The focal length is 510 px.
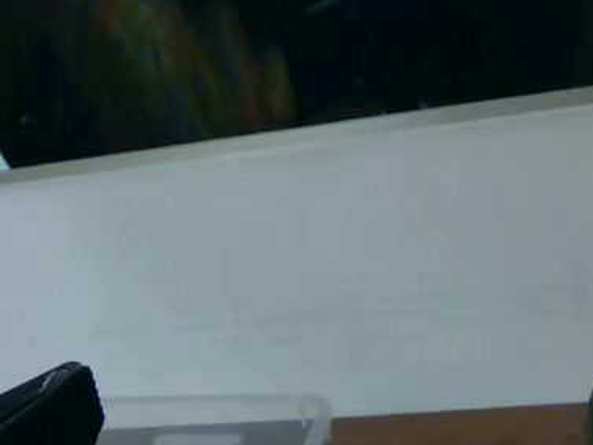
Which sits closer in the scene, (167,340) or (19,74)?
(167,340)

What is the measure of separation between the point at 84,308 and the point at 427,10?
58.6cm

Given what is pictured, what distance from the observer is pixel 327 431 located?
404 mm

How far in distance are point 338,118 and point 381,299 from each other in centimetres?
24.2

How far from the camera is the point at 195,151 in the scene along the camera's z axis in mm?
629

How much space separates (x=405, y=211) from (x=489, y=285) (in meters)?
0.129

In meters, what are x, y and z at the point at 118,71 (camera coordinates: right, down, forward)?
(-0.241, -0.206, 0.717)

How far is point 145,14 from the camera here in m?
0.695

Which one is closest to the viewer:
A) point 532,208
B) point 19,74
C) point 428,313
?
point 532,208

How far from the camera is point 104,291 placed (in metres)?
0.683

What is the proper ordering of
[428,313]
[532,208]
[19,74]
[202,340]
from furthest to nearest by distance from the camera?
[19,74] > [202,340] > [428,313] > [532,208]

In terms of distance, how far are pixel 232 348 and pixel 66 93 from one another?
1.391 feet

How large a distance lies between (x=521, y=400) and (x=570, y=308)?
125 millimetres

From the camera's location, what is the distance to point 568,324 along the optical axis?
55.5cm

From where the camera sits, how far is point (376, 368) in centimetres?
61.6

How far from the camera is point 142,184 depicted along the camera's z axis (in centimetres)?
64.1

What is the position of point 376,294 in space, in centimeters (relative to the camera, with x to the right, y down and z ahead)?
(9.6, 8.6, 59.9)

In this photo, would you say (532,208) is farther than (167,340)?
No

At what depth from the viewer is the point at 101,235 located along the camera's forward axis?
2.191ft

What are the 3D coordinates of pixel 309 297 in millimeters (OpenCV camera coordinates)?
(17, 91, 619)

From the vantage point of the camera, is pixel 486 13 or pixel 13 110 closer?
pixel 486 13

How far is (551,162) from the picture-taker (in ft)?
1.736

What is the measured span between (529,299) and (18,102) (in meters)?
0.735
